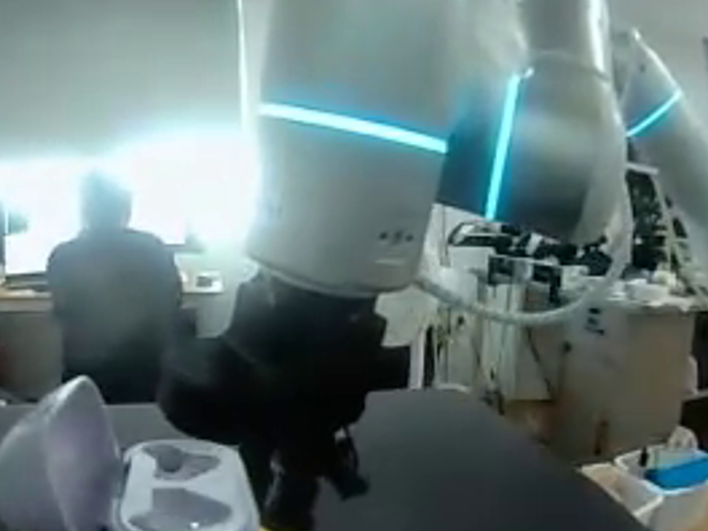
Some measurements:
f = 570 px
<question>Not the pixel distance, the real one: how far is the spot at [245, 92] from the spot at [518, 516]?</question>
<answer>8.5 feet</answer>
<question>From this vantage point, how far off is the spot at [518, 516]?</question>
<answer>1.5 feet</answer>
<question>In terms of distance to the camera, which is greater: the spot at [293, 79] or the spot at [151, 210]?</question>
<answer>the spot at [151, 210]</answer>
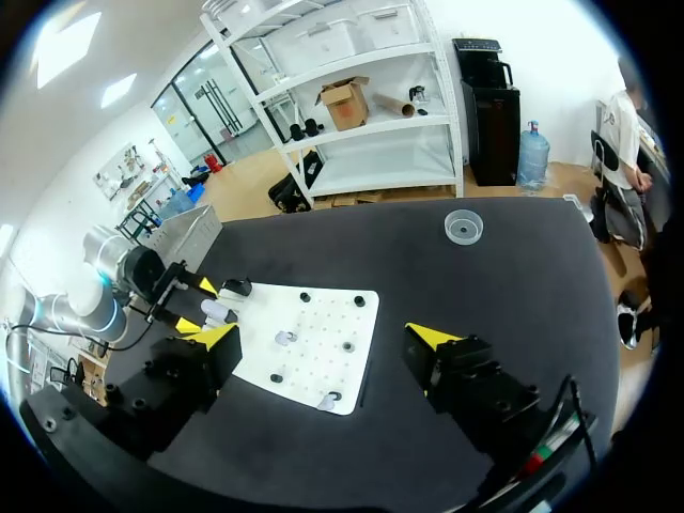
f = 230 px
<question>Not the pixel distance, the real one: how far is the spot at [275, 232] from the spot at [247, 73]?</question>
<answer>9.6 feet</answer>
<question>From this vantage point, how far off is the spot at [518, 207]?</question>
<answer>0.9 feet</answer>
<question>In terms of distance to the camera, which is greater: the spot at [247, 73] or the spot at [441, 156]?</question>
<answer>the spot at [247, 73]</answer>
